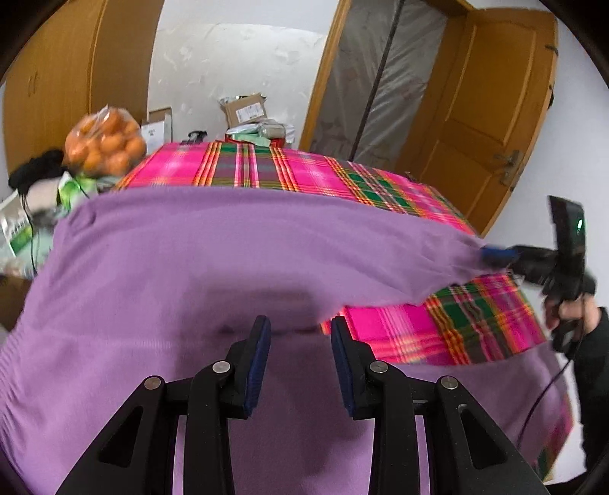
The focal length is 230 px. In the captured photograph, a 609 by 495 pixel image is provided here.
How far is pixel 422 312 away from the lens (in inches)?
9.12

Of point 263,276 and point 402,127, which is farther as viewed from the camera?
point 402,127

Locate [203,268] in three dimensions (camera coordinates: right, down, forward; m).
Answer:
(-0.091, 0.006, 0.199)

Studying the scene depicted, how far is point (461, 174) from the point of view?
988mm

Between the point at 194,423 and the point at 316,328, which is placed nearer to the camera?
the point at 194,423

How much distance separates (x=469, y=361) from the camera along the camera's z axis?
0.632 ft

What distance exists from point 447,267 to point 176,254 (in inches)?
13.61

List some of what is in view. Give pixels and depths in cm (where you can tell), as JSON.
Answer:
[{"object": "pink plaid cloth", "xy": [267, 168], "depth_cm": 41.2}, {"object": "wooden door", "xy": [487, 99]}, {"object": "purple sweater", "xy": [213, 259], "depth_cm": 20.9}]

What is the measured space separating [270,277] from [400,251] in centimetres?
18.5

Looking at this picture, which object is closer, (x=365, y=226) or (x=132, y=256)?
(x=132, y=256)

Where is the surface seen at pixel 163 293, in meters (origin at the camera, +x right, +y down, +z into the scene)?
(-0.115, 0.026, 0.168)

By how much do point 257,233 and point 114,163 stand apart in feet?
2.047

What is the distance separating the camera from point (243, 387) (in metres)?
0.071

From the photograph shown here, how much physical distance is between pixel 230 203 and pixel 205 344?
0.179 meters

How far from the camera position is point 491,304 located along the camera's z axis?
27.4 cm

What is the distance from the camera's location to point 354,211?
326 millimetres

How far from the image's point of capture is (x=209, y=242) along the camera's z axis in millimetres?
223

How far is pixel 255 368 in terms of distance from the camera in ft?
0.273
